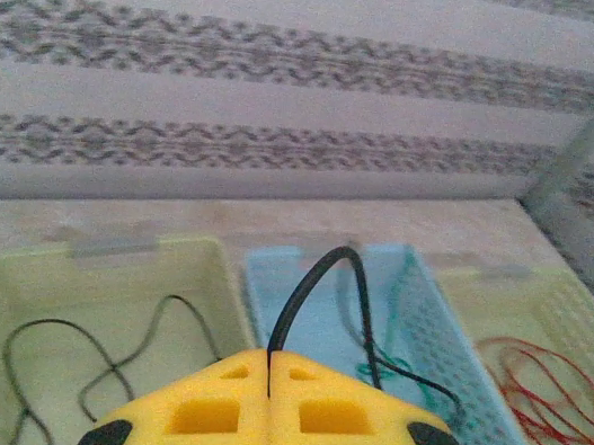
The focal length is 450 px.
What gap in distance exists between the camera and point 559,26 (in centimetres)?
58.8

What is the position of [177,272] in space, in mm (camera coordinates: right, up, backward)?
(-126, -52, -461)

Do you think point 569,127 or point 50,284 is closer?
point 50,284

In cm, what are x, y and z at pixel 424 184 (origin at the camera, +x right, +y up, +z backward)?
(21.1, 6.4, -75.6)

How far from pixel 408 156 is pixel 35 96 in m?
0.511

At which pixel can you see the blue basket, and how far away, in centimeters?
[436,322], 48.6 centimeters

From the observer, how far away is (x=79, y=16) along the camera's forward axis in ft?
1.328

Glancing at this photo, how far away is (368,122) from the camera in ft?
2.026

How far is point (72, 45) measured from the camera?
42.2cm

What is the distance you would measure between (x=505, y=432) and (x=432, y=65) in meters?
0.423

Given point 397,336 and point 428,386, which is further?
point 397,336

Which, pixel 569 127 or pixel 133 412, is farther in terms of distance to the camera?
pixel 569 127

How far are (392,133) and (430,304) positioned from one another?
0.871 feet

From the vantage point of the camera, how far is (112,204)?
0.547m

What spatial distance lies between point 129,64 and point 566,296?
59.5cm

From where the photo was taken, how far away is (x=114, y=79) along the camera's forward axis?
1.514 ft

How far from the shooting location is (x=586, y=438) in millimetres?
509

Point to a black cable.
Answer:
(307, 285)

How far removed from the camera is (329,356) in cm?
49.0
